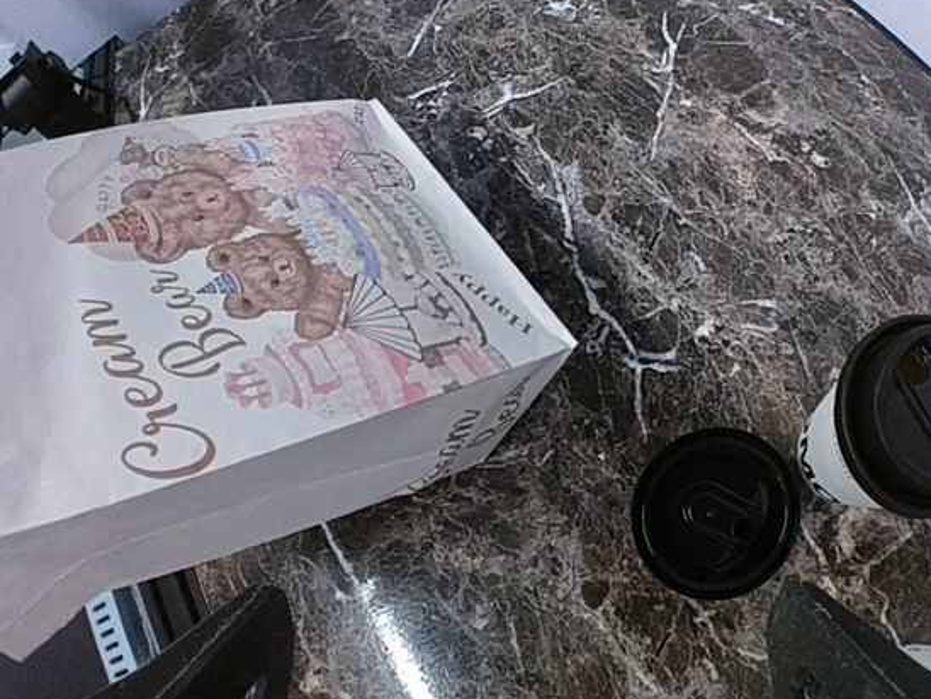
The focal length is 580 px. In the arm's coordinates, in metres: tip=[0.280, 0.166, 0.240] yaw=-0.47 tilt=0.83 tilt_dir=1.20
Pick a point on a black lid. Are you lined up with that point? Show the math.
Black lid: at (716, 514)
Spot straight below the gripper: (578, 573)
Offset right in the image: about 0.076 m
Offset up in the image: about 0.029 m
Image right, in the arm's axes = (cos(yaw), sin(yaw)) = (cos(-0.47), sin(-0.47)) = (0.892, -0.453)
Image up, in the arm's axes = (-sin(yaw), cos(yaw)) = (0.453, 0.892)
Move = offset right * image right + offset up * image up = 0.076 * (0.892, -0.453) + 0.029 * (0.453, 0.892) = (0.081, -0.009) m
Target = tip + move = (0.280, 0.166) + (0.081, -0.009) = (0.361, 0.157) m
Distance to move = sqrt(0.081^2 + (-0.009)^2) = 0.081 m
Lined up (within 0.02 m)? 0.081 >= 0.02, so no
